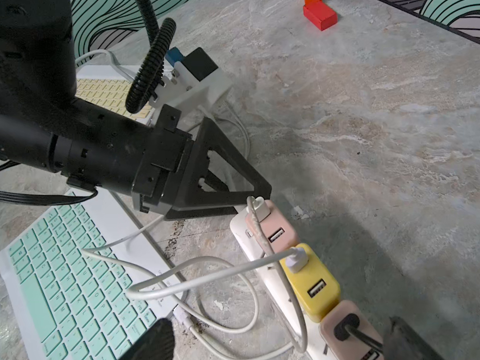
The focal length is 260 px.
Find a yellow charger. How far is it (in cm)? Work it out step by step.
Pixel: (313, 282)
Edge pixels: (295, 293), (327, 268)
Apparent size = √((327 − 295)² + (293 − 268)²) = 41 px
True size ≈ 2.5 cm
Distance = focal length × true size / apparent size = 260 × 2.5 / 41 = 15.9 cm
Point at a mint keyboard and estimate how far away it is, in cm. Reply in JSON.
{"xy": [89, 324], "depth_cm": 26.6}
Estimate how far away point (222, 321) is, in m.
0.24
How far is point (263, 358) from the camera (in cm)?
21.7
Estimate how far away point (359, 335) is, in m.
0.15
